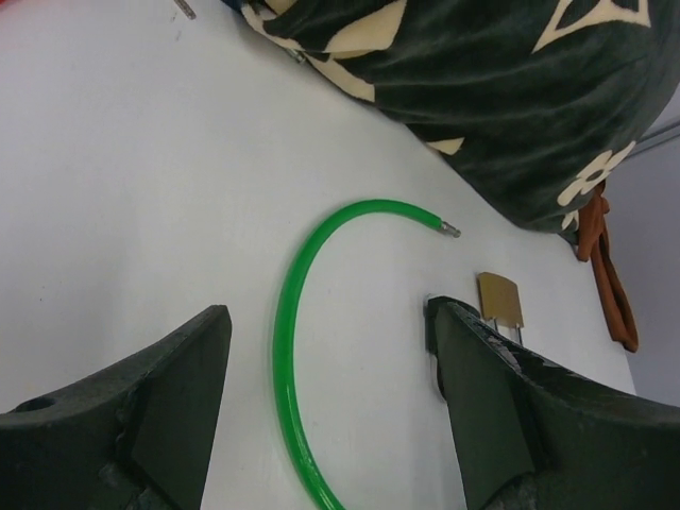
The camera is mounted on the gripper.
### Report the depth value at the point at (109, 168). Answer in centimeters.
Approximately 26.1 centimeters

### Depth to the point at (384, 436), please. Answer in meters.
Approximately 0.333 meters

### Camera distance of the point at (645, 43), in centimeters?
Approximately 44.8 centimeters

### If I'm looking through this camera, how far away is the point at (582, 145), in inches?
Approximately 19.9 inches

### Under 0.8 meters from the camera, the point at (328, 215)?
Yes

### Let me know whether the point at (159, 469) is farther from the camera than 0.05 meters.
Yes

